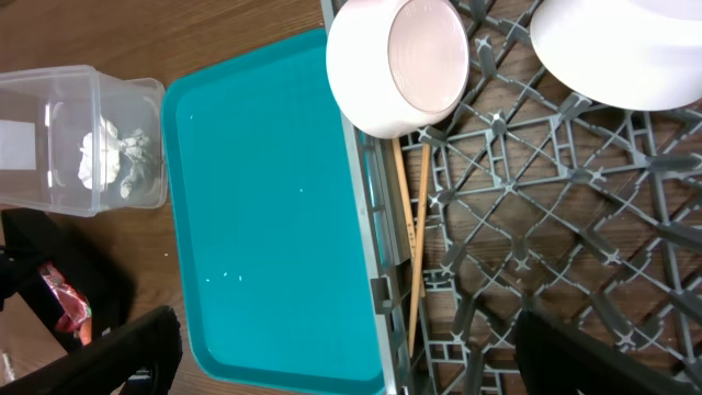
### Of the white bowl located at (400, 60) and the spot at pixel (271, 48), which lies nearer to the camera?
white bowl located at (400, 60)

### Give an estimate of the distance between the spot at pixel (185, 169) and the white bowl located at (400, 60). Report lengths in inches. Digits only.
14.7

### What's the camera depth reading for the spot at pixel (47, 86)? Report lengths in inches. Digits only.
20.9

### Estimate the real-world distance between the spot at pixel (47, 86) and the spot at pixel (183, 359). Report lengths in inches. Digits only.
18.1

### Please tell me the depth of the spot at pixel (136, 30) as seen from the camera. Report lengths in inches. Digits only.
21.0

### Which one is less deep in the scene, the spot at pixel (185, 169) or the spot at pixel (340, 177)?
spot at pixel (340, 177)

